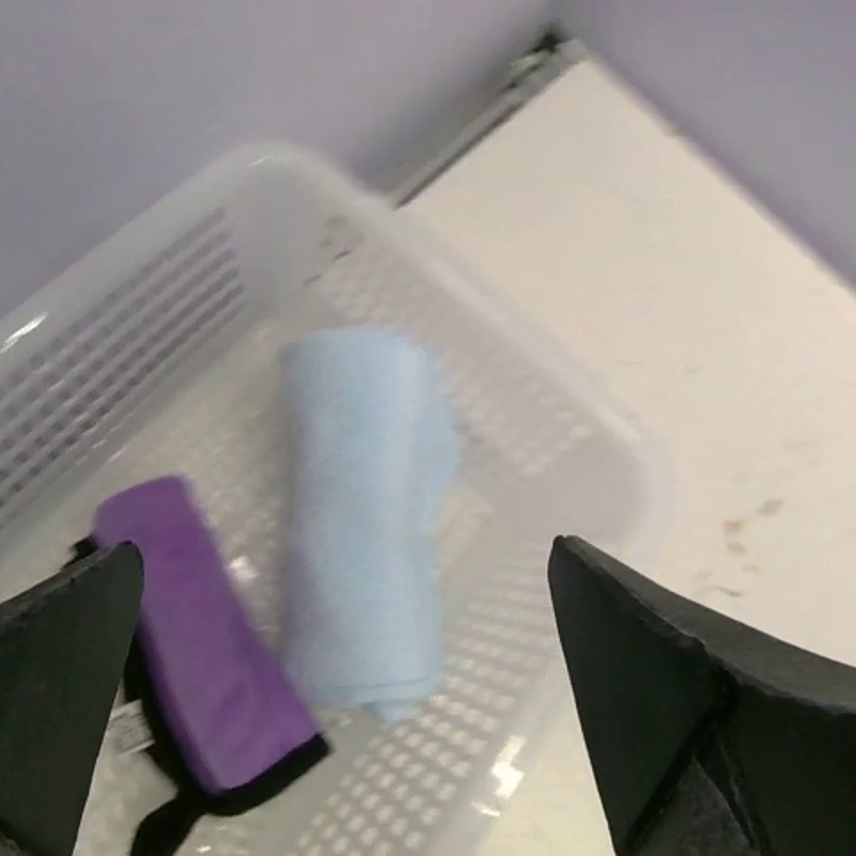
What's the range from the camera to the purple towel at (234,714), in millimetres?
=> 293 millimetres
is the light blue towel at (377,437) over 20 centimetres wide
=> No
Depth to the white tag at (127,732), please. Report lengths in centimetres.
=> 31.4 centimetres
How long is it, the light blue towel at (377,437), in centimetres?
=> 16.6 centimetres
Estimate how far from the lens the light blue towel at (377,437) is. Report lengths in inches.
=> 12.4 inches
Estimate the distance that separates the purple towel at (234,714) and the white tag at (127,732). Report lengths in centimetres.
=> 6.0 centimetres
